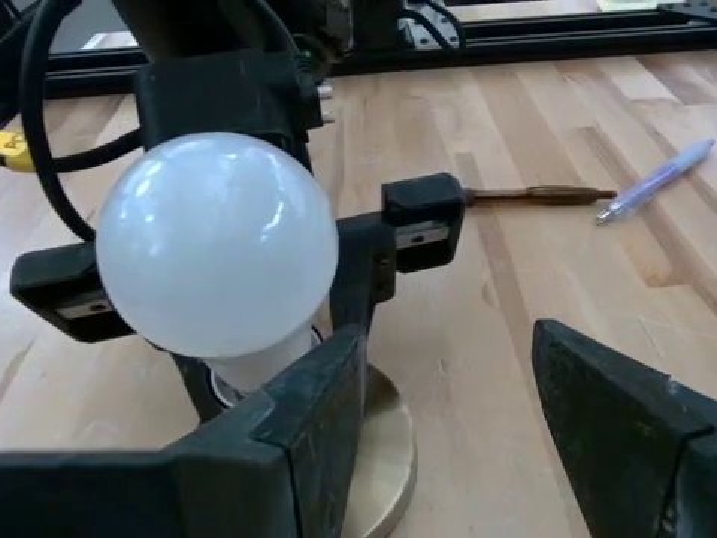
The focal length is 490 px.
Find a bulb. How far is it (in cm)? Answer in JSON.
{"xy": [217, 245], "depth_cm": 11.0}
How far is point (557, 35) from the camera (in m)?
0.508
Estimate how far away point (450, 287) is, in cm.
28.5
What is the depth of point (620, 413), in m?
0.071
